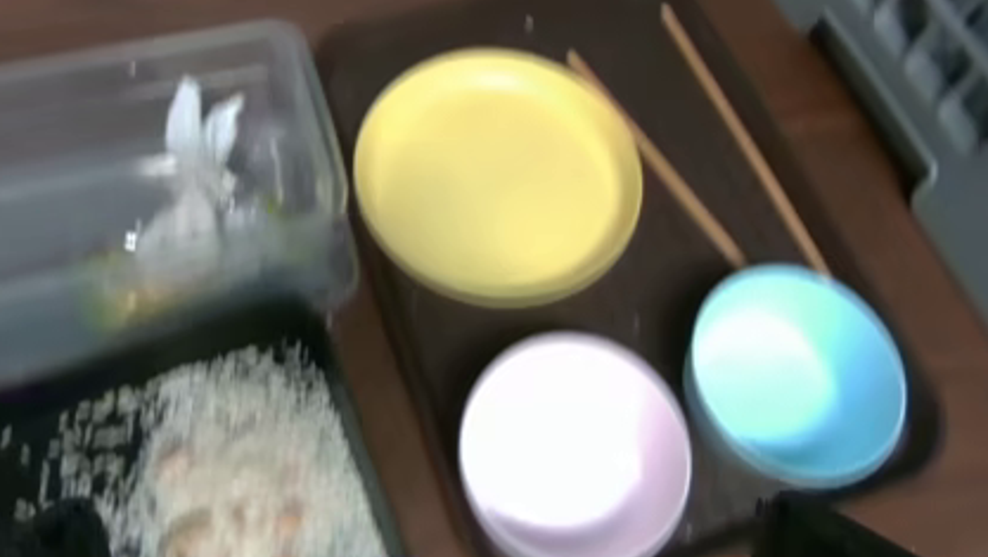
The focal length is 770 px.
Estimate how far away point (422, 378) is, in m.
0.450
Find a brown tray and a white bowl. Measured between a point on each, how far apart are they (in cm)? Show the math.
Brown tray: pixel (591, 15), depth ≈ 57.5 cm
White bowl: pixel (574, 427), depth ≈ 43.3 cm
Difference in the image plane ≈ 28.0 cm
Depth difference = 57.5 - 43.3 = 14.2 cm
Total distance = √(difference in the image plane² + depth difference²) = √(28.0² + 14.2²) = 31.4 cm
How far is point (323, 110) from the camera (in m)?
0.407
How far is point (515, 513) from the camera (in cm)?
41.4
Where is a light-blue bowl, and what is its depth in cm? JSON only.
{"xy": [794, 392], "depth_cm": 45.6}
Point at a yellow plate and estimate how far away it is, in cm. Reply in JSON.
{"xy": [496, 145], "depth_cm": 51.9}
